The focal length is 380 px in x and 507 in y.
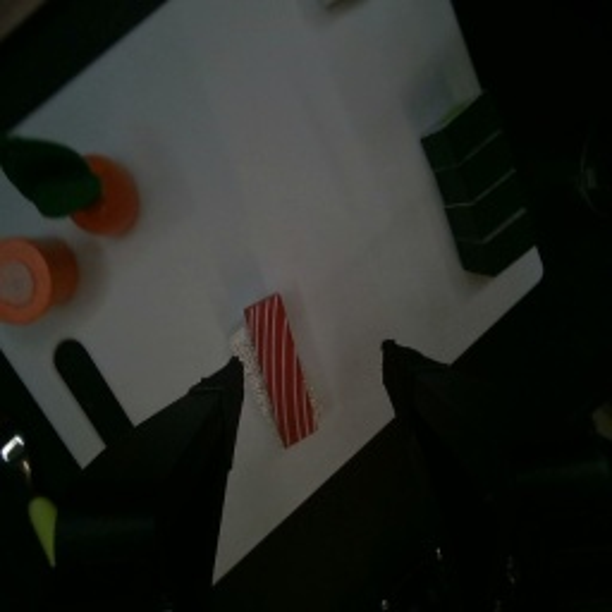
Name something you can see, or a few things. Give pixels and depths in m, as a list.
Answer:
- striped salmon (285,366): 0.232 m

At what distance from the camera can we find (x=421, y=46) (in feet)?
0.765

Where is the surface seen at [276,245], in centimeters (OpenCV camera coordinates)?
(-2.0, -3.1, 24.5)

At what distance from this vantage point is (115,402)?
0.250 meters

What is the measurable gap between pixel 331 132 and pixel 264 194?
0.052 meters

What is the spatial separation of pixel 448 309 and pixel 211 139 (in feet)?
0.591

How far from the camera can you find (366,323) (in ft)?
0.854

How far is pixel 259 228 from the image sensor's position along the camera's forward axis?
242 millimetres

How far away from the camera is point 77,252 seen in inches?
9.18

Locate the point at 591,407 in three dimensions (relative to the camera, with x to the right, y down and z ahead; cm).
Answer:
(22.3, 5.8, 29.1)

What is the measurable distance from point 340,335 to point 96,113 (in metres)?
0.184

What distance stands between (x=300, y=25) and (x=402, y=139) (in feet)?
0.271

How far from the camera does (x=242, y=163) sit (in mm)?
235

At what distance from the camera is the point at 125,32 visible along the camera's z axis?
217mm

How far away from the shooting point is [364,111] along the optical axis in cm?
23.7
